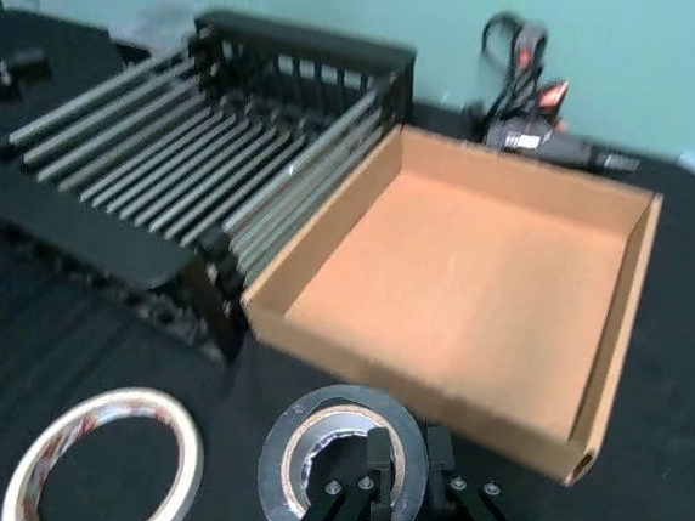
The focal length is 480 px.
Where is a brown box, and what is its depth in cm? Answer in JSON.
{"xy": [463, 281], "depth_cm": 32.9}
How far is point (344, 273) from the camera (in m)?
0.34
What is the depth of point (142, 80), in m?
0.51
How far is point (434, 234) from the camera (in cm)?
36.0
